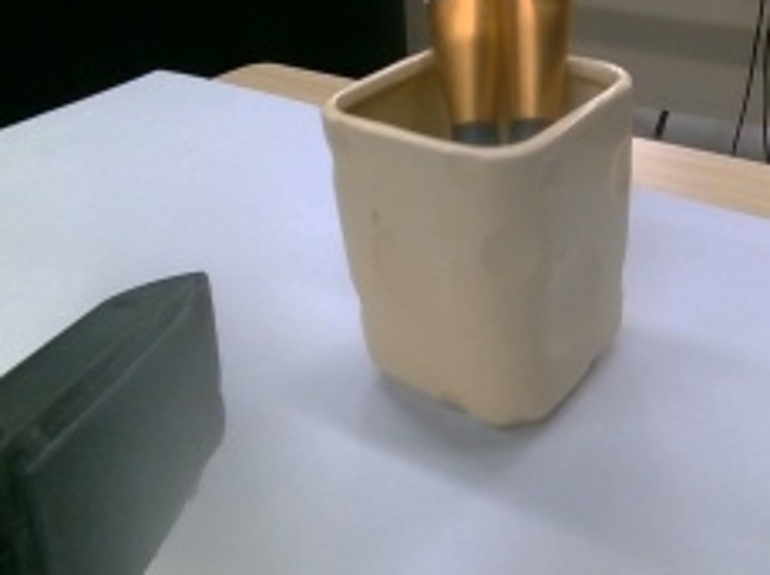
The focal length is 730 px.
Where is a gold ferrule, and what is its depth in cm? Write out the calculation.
Position in the image: (539, 8)
Edge pixels: (512, 48), (566, 48)
Size in the image = 566 - 512 = 54 px
Actual size: about 1.8 cm
Depth = focal length * actual size / size in the image = 730 * 1.8 / 54 = 24.3 cm
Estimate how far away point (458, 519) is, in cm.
22.5
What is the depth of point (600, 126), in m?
0.222
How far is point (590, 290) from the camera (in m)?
0.245
